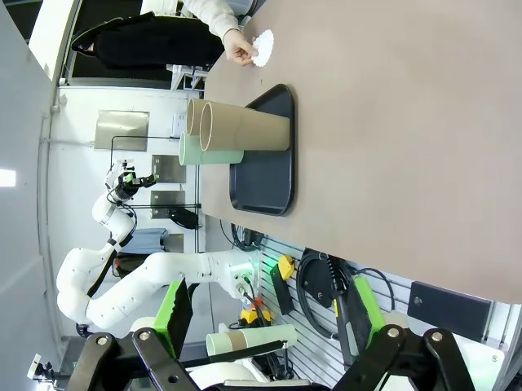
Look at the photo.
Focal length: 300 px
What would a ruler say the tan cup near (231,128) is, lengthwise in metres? 0.163 m
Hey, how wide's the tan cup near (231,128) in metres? 0.075 m
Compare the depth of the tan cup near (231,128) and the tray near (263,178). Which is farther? the tray
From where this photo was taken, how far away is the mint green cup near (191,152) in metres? 0.694 m
